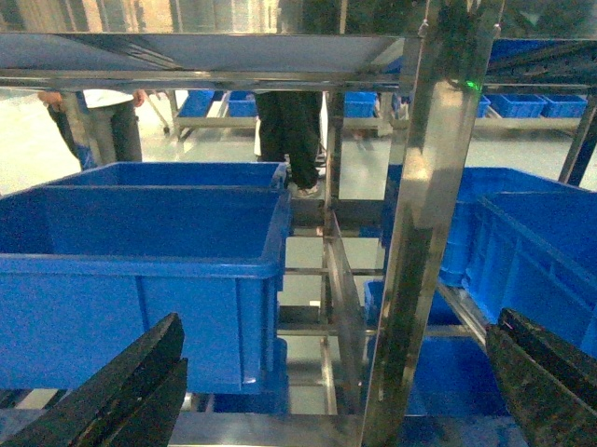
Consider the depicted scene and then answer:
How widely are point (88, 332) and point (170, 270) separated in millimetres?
133

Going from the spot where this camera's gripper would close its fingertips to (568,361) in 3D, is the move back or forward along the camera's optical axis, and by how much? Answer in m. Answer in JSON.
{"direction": "back", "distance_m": 0.026}

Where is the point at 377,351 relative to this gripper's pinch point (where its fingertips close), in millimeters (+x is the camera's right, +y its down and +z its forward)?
(49, 75, 210)

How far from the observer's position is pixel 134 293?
37.2 centimetres

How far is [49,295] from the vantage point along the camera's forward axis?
37.9 cm

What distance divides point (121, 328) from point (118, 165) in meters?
0.689

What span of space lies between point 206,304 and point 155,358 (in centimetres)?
30.9

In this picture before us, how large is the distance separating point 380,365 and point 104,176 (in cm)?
84.9

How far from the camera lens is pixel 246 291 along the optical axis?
1.243 feet

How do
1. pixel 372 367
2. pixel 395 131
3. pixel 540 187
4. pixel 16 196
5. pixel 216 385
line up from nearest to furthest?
pixel 395 131 < pixel 372 367 < pixel 216 385 < pixel 16 196 < pixel 540 187

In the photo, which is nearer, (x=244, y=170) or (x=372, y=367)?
(x=372, y=367)

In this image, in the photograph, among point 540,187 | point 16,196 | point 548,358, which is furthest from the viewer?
point 540,187

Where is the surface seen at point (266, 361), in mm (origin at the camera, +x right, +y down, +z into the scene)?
(-47, 150, 436)

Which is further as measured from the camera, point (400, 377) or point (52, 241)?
point (52, 241)

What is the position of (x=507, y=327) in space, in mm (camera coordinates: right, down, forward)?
(50, 24, 94)

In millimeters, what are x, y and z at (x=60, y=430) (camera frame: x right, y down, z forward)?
(-41, 33, 62)

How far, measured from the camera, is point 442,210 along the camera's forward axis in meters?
0.242

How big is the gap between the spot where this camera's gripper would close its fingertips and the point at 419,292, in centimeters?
19.4

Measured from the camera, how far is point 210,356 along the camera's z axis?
0.412 metres

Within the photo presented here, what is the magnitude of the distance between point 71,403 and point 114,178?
39.26 inches

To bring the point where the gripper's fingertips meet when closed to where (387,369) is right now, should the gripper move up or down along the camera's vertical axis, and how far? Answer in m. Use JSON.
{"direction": "down", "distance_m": 0.094}

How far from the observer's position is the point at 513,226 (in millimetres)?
480

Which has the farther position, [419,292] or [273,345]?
[273,345]

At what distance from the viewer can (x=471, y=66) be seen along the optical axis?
0.197 metres

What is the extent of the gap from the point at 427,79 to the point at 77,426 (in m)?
0.206

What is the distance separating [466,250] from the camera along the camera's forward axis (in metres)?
0.640

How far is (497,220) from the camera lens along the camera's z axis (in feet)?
1.745
